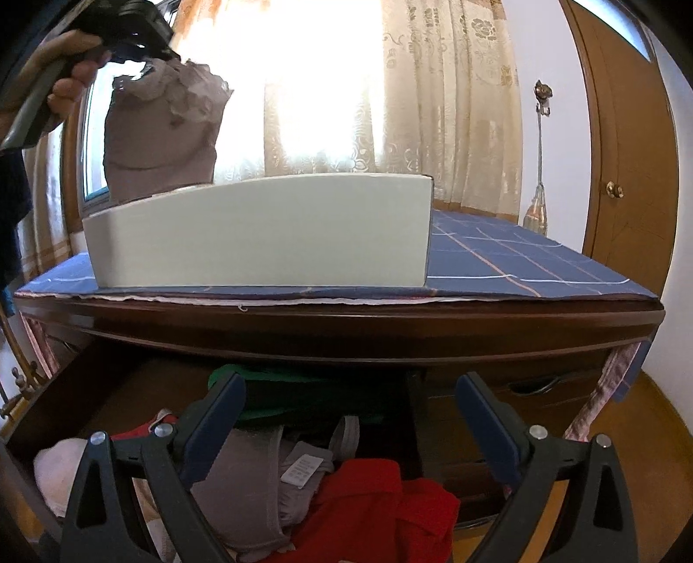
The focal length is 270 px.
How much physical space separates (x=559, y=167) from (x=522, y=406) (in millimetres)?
811

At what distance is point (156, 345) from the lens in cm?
21.4

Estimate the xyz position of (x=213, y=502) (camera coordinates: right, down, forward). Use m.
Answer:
(-0.090, 0.144, 0.115)

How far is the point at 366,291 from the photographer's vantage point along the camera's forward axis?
199 millimetres

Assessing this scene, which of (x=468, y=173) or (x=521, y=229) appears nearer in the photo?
(x=521, y=229)

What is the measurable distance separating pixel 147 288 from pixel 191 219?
95mm

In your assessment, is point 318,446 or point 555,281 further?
point 555,281

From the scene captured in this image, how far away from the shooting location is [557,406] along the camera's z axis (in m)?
0.246

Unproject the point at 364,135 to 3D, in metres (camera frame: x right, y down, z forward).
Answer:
(0.046, -0.382, 0.624)

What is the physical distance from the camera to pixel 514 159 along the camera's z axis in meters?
0.605

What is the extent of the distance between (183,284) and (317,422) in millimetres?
173

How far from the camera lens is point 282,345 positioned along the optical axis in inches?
7.87

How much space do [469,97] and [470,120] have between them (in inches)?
2.81

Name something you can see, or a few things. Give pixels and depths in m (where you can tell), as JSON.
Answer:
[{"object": "open dark wooden drawer", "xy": [107, 390]}, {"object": "red garment", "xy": [373, 508], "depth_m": 0.102}, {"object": "grey bra", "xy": [251, 478], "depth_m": 0.133}]

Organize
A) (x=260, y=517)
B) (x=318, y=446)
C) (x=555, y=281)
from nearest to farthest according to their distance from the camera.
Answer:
(x=260, y=517), (x=318, y=446), (x=555, y=281)

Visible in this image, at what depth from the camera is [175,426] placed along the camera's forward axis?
0.208 ft

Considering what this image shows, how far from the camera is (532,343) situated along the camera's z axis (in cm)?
18.5

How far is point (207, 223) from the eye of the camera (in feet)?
0.615
